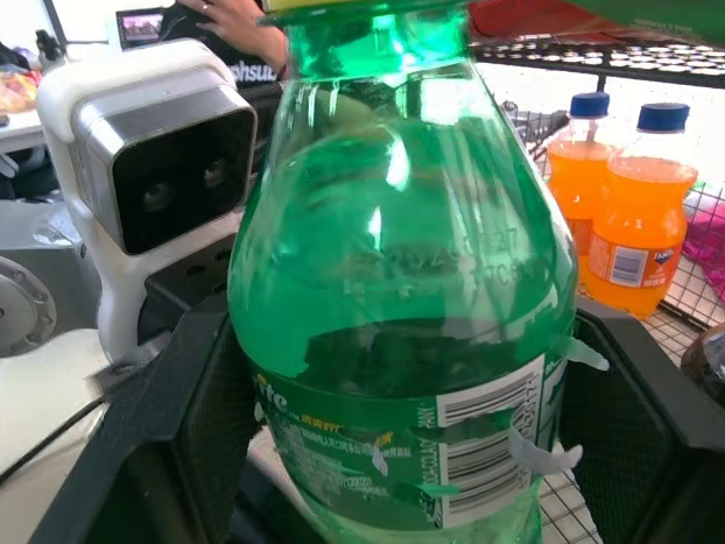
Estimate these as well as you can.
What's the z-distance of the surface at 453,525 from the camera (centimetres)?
7.2 centimetres
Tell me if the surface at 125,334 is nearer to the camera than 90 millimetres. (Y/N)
N
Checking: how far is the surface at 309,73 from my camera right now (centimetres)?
6.6 centimetres
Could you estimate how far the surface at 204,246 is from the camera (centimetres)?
13.6 centimetres
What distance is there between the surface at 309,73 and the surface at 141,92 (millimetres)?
60 millimetres
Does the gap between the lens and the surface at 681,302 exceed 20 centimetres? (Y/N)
Y
